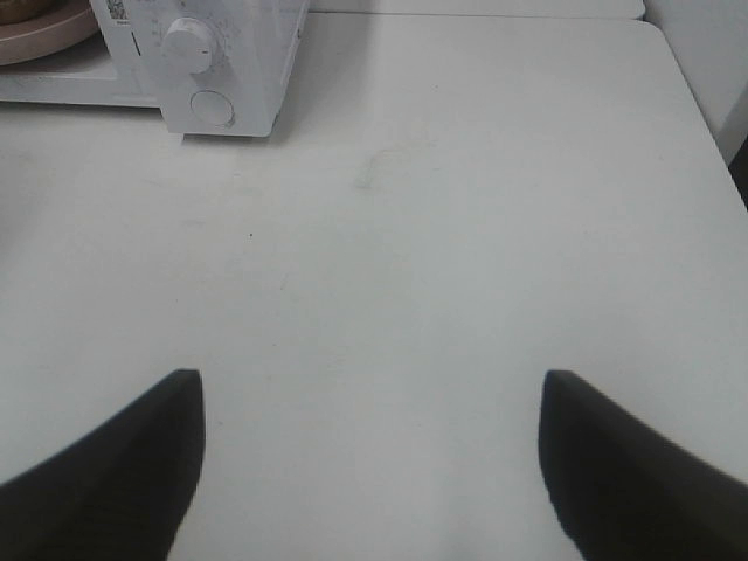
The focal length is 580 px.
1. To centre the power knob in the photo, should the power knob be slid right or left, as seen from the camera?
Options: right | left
right
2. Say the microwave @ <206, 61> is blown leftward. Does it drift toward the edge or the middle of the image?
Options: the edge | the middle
the edge
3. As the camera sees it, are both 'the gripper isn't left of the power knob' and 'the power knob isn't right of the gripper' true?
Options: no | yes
yes
